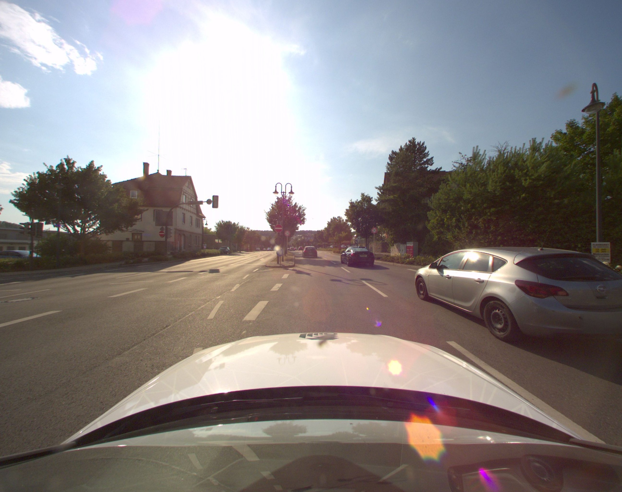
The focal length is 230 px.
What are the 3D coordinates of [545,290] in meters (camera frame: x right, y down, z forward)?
(3.04, 0.60, 3.08)

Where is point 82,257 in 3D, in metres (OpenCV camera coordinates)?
(-19.43, 1.09, 19.39)

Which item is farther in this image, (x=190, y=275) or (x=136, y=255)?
(x=136, y=255)

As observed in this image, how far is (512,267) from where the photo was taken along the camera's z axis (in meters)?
3.71

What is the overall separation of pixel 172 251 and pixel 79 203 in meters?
12.4

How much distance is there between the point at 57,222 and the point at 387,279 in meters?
29.1

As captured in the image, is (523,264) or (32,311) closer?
(523,264)

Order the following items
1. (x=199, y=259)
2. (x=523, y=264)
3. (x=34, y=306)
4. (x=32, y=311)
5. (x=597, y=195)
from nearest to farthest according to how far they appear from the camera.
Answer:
(x=523, y=264)
(x=32, y=311)
(x=34, y=306)
(x=597, y=195)
(x=199, y=259)

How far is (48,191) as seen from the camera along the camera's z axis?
61.9 ft

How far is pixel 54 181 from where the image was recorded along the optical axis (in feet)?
62.1

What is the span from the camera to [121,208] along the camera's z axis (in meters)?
21.7

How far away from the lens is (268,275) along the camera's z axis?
12058mm

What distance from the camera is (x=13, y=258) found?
18440 mm

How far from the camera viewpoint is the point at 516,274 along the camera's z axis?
3.49 metres

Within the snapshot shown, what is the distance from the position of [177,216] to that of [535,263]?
118 ft

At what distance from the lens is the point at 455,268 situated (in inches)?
205

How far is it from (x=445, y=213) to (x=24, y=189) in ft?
106

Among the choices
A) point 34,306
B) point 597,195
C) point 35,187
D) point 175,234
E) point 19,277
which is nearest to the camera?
point 34,306

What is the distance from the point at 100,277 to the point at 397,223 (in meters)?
23.9

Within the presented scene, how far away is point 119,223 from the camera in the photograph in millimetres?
23575

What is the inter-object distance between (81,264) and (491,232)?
2996 cm

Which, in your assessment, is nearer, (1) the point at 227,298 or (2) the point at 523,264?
(2) the point at 523,264

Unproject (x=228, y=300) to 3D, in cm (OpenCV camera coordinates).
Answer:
(-237, 151, 637)
